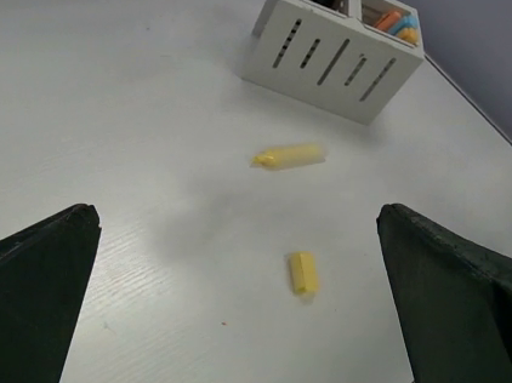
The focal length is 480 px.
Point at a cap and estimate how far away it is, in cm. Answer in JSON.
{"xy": [303, 273], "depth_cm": 46.3}
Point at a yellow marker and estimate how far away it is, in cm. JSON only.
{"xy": [289, 156], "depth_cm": 54.5}
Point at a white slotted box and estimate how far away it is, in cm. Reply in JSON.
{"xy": [325, 63], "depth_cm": 57.5}
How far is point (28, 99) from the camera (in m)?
0.47
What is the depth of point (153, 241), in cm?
43.5
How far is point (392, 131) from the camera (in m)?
0.67
